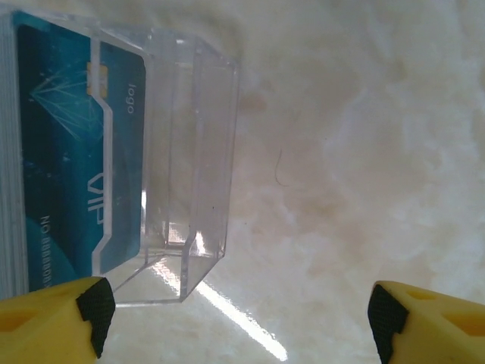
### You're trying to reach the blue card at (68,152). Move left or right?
Left

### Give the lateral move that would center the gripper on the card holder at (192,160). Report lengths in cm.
Left: 2.5 centimetres

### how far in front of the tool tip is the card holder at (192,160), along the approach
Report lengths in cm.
~7.6 centimetres

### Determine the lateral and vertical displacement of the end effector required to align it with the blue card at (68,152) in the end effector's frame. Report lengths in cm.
Left: 5.6 centimetres, up: 3.9 centimetres

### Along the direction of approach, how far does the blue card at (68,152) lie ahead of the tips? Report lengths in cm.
~2.1 centimetres

